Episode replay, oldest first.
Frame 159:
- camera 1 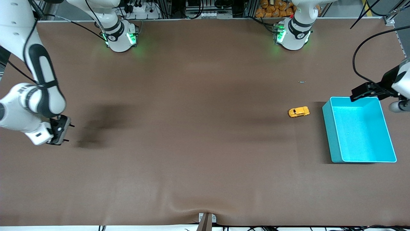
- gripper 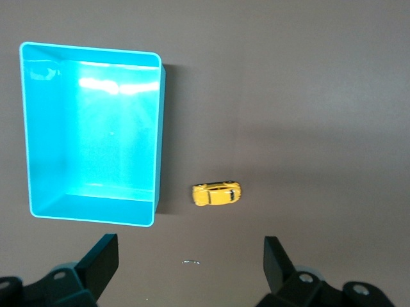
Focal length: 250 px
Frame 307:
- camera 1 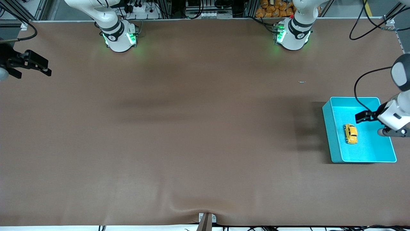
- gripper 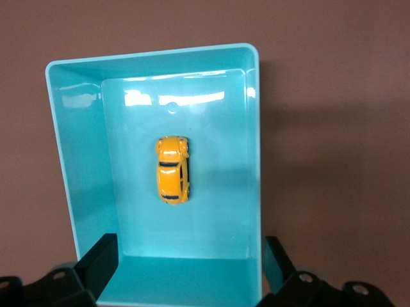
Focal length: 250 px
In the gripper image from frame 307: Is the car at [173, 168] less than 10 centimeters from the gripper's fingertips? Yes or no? No
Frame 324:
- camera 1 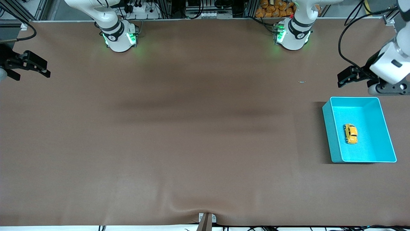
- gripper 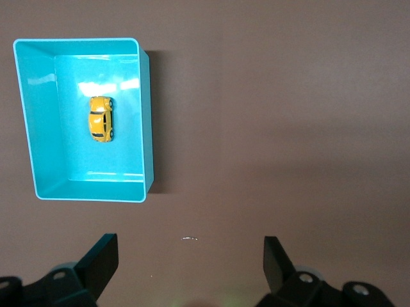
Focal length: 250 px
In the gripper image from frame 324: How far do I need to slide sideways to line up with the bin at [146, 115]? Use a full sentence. To line the gripper up with the bin at [146, 115], it needs to move 11.9 centimeters left.
